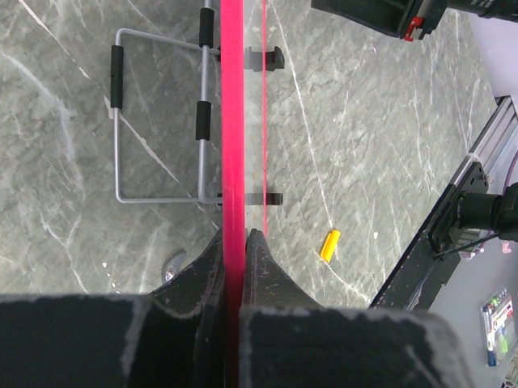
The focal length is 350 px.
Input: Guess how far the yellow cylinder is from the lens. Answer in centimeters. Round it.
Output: 45cm.
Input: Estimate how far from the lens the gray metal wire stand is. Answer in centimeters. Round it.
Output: 34cm.
